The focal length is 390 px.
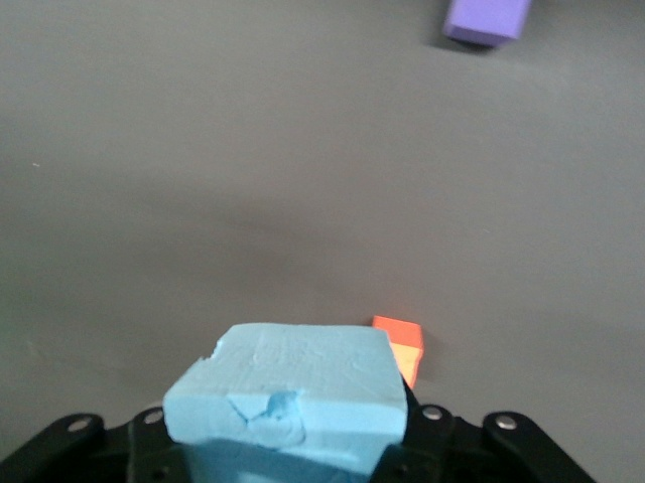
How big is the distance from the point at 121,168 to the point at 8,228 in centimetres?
22.8

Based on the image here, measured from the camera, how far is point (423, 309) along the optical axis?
531mm

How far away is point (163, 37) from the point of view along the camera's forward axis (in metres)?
0.473

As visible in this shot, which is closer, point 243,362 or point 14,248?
point 243,362

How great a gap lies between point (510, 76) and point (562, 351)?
1.186 feet

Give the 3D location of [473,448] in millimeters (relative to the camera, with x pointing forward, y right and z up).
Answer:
(101, 39, -54)

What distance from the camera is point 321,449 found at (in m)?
0.102

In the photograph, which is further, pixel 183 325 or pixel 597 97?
pixel 183 325

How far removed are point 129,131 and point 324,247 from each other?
0.301 m

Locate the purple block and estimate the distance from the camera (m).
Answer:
[488,18], 0.373 m

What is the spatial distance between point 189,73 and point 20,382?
2.062 feet

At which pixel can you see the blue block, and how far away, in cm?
(289, 393), 10.3 cm

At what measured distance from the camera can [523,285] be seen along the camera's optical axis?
0.500 m

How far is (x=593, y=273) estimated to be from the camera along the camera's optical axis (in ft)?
1.584

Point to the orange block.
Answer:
(398, 348)

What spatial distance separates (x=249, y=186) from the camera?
51.4 cm

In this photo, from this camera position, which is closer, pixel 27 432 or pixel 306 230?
pixel 306 230

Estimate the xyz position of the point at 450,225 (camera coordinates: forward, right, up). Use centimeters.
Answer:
(49.1, 15.9, 2.2)

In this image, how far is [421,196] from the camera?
0.486 metres

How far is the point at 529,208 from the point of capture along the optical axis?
47.1 centimetres
